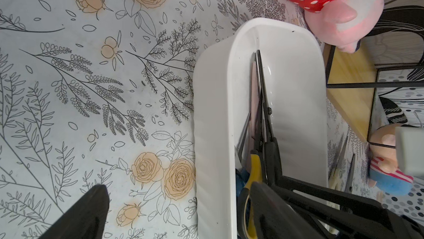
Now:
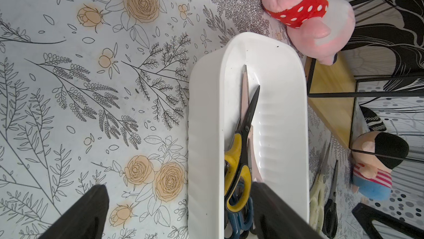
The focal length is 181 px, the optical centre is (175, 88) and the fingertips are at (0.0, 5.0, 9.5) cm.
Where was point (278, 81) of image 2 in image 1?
[293, 71]
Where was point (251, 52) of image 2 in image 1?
[263, 40]
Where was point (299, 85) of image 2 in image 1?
[317, 75]
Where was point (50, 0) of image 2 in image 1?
out of view
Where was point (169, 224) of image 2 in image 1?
[179, 222]
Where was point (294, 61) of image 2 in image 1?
[313, 48]
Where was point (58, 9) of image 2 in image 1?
out of view
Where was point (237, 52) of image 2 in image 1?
[246, 40]
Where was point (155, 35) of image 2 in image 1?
[162, 21]
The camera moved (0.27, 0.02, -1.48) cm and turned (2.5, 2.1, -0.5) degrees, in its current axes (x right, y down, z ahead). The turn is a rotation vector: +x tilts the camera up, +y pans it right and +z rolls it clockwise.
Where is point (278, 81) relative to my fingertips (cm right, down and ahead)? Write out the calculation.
Same point in image 1: (293, 71)
Lens distortion: small
With the camera's turn undone = (293, 71) rotated by (-2.5, -2.1, 0.5) degrees = (284, 80)
Parallax in x = 284 - 278 = 6 px, too small to triangulate
Depth ≈ 25.4 cm
Right of the camera = (x - centre x) · depth / focal length = (278 - 175) · 25.4 / 181 = 14.5 cm
Down from the camera = (y - centre y) · depth / focal length = (81 - 88) · 25.4 / 181 = -1.0 cm
From the fingertips = (right, down, depth) - fingertips = (14.5, -1.0, 25.4) - (0.0, 5.0, 9.5) = (14.5, -6.0, 15.9) cm
Between the fingers? no
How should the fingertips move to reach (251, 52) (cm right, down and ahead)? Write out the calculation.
Same point in image 1: (263, 40)
Lens distortion: small
With the camera's turn undone = (263, 40) rotated by (-2.5, -2.1, 0.5) degrees = (254, 50)
Parallax in x = 254 - 251 = 3 px, too small to triangulate
Depth ≈ 22.9 cm
Right of the camera ≈ 9.5 cm
Down from the camera ≈ -4.2 cm
From the fingertips = (right, down, depth) - fingertips = (9.5, -4.2, 22.9) - (0.0, 5.0, 9.5) = (9.5, -9.2, 13.4) cm
Between the fingers? no
